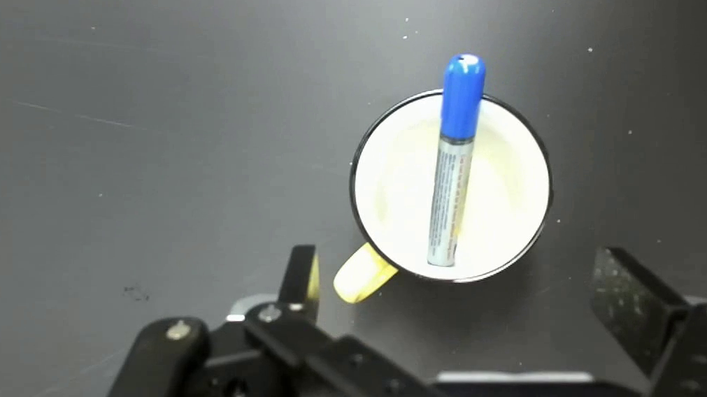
Sliding the camera sideways to centre the blue cap seen at (466, 70), which way should it move, right or left? Format: JSON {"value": "right"}
Discarding the one that sits lower in the picture, which of the blue cap seen at (466, 70) or the mug seen at (395, 158) is kept? Format: JSON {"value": "the blue cap"}
Between the blue cap seen at (466, 70) and the image centre, which has the smaller pixel x-coordinate, the centre or the object? Format: JSON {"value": "the centre"}
